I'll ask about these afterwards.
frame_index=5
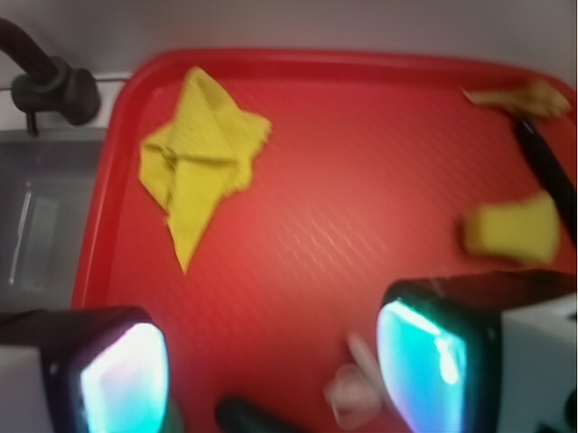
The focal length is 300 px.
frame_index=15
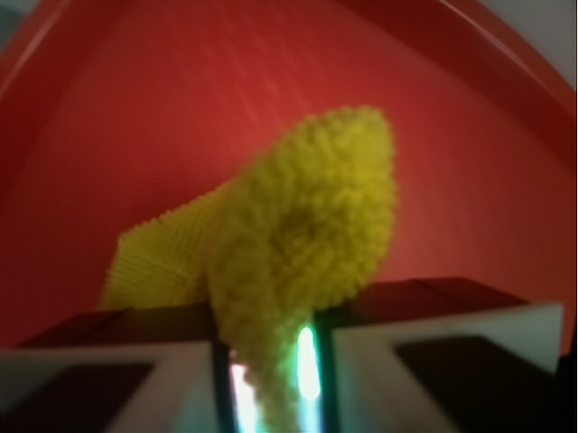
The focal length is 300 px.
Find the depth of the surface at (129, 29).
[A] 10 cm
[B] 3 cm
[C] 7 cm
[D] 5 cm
A

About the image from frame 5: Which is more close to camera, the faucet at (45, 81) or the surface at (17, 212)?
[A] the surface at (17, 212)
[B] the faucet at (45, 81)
B

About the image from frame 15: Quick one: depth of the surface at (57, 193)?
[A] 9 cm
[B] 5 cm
A

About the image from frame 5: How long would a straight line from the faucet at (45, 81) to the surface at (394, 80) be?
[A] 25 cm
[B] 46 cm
A

